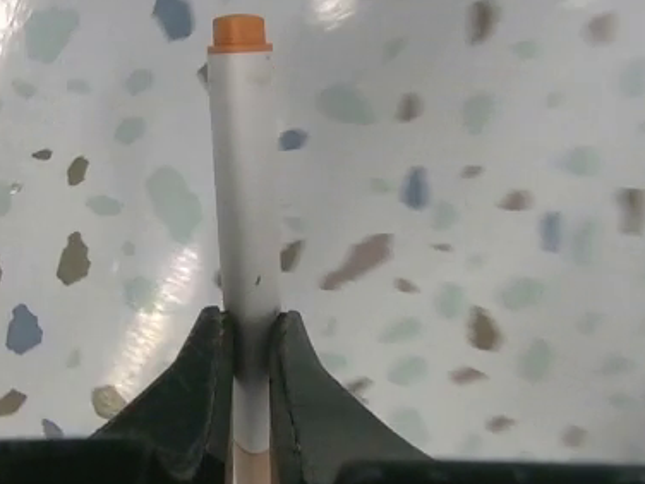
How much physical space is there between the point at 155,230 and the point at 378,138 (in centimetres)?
8.5

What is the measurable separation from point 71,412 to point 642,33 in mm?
251

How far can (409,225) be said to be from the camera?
0.254 meters

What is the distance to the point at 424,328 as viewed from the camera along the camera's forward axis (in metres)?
0.267

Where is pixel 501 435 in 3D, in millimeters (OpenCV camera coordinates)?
(74, 80, 288)

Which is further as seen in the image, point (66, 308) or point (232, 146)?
point (66, 308)

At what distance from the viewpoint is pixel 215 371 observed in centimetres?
10.4

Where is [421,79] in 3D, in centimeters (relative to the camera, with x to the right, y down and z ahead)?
(3.4, -5.7, 24.0)

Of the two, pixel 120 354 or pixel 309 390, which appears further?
pixel 120 354

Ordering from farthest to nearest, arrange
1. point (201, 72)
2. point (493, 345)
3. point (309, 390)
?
1. point (493, 345)
2. point (201, 72)
3. point (309, 390)

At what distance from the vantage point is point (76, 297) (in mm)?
233

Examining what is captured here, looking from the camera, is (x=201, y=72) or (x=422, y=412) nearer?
(x=201, y=72)

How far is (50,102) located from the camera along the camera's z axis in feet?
0.702

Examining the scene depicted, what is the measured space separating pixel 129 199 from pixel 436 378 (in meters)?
0.139

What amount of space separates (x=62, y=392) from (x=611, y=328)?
0.718ft

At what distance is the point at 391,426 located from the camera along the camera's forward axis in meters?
0.276

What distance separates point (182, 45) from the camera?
0.219 m

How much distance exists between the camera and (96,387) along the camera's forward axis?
0.800ft

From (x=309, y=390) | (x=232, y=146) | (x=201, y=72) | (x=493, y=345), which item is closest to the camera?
(x=309, y=390)

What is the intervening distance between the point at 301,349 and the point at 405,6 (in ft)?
0.505

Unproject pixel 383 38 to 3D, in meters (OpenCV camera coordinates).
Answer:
(0.020, -0.069, 0.233)

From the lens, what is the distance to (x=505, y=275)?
0.880 ft
